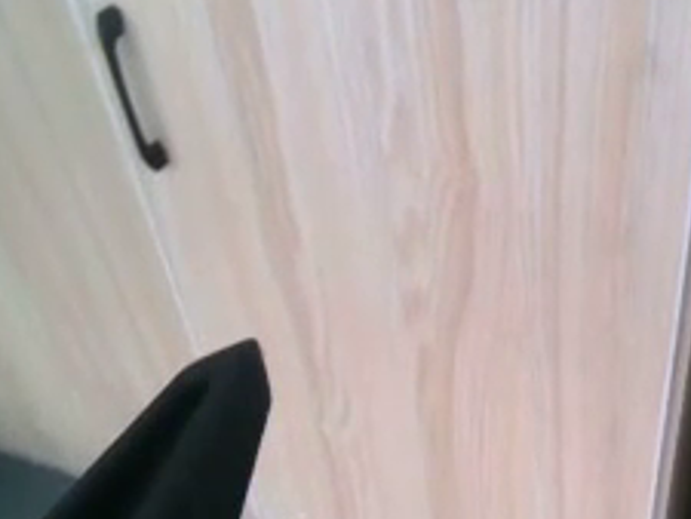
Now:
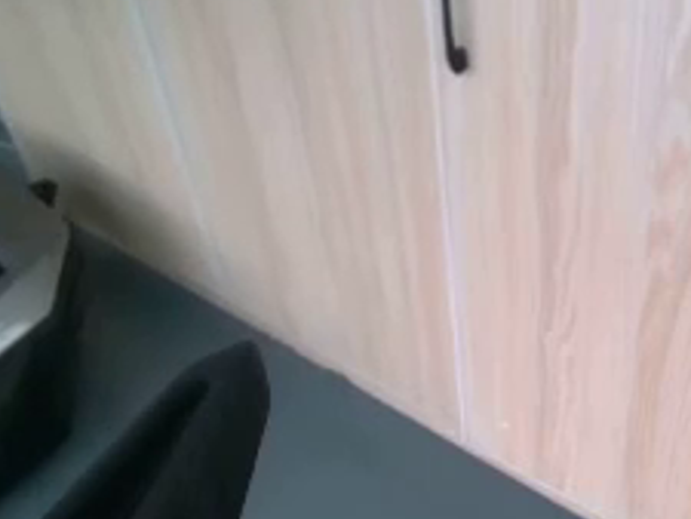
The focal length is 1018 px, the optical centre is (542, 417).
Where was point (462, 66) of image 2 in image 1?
[160, 161]
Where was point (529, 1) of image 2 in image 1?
[217, 85]
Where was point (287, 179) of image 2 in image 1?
[0, 301]
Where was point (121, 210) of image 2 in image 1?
out of view
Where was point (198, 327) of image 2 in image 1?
out of view
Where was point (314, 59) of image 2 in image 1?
out of view
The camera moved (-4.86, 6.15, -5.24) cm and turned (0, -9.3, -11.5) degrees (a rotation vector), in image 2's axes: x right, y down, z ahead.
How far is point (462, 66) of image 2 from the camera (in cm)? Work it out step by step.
Same point in image 1: (160, 161)
Lens distortion: small
Without the rotation = (160, 161) rotated by (0, 9.3, 11.5) degrees = (393, 120)
Disparity in x = 393 − 462 = -69 px
Pixels from centre = 393 − 542 = -149 px
Depth = (focal length × move right − pixels from centre × move ahead) / disparity = (1018 × (-4.86) − (-149) × (-5.24)) / (-69) = (-4947.48 − 780.76) / (-69) = -5728.24 / (-69) = 83.0 cm
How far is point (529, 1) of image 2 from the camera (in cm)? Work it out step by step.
Same point in image 1: (217, 85)
Lens distortion: small
Without the rotation = (217, 85) rotated by (0, 9.3, 11.5) degrees = (460, 56)
Disparity in x = 460 − 529 = -69 px
Pixels from centre = 460 − 542 = -82 px
Depth = (focal length × move right − pixels from centre × move ahead) / disparity = (1018 × (-4.86) − (-82) × (-5.24)) / (-69) = (-4947.48 − 429.68) / (-69) = -5377.16 / (-69) = 77.9 cm
